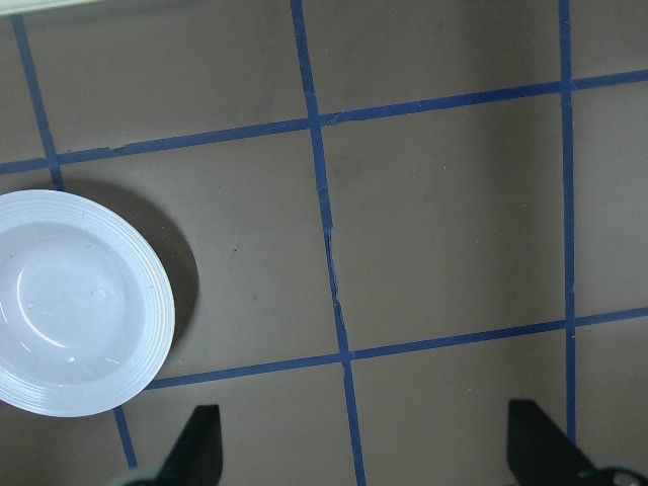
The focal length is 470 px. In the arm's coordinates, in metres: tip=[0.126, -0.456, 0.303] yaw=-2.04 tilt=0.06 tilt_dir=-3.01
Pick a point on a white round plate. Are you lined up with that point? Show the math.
White round plate: at (86, 298)
Going straight down, the gripper lands at: (327, 251)
Gap right in the image: about -0.238 m
Gap up in the image: about -0.040 m
Image right, in the arm's axes = (cos(yaw), sin(yaw)) = (cos(-2.04), sin(-2.04)) = (-0.452, -0.892)
Image up, in the arm's axes = (-sin(yaw), cos(yaw)) = (0.892, -0.452)
Move = gap right * image right + gap up * image up = -0.238 * (-0.452, -0.892) + (-0.040) * (0.892, -0.452) = (0.072, 0.230) m
Goal = tip + move = (0.126, -0.456) + (0.072, 0.230) = (0.198, -0.226) m
Distance to move = sqrt(0.072^2 + 0.230^2) = 0.241 m
Lined up (within 0.02 m)? 0.241 >= 0.02, so no
